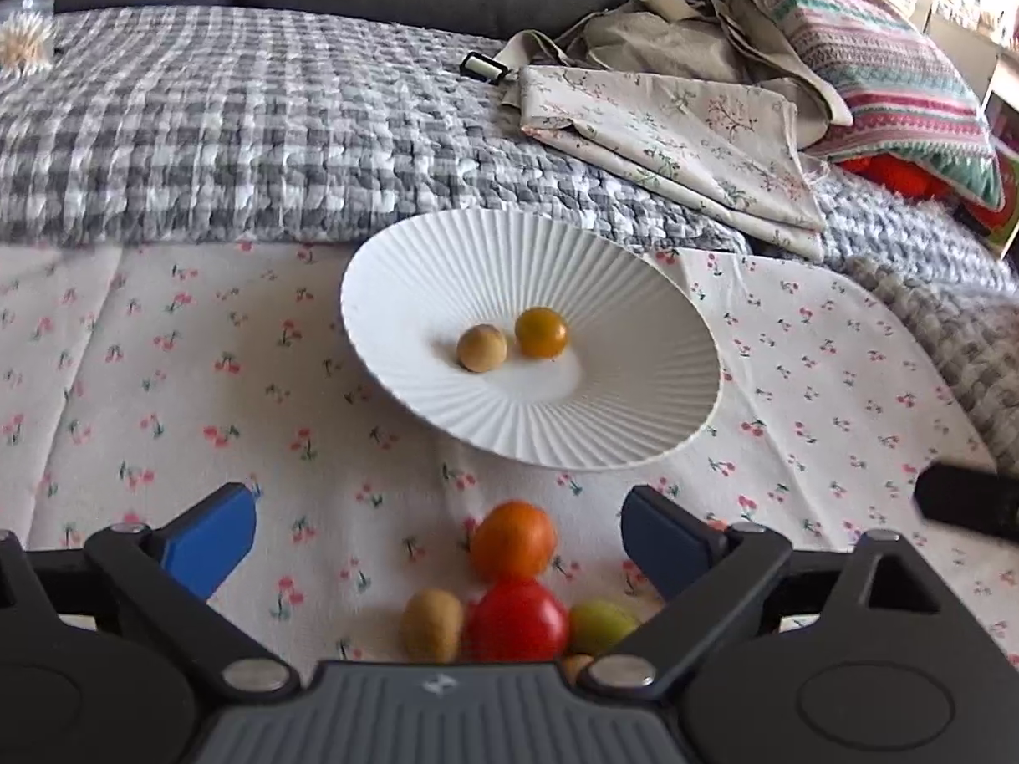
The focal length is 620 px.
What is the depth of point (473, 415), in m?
0.300
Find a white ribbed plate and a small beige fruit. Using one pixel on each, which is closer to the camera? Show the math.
White ribbed plate: at (447, 286), depth ~ 37.9 cm
Small beige fruit: at (482, 348), depth ~ 33.8 cm
Comparison: 33.8 < 37.9
Answer: small beige fruit
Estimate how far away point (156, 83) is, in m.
0.446
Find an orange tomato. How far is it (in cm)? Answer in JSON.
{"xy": [514, 541], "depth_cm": 23.9}
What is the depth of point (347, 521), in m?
0.265
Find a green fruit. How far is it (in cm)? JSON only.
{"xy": [602, 626], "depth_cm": 22.2}
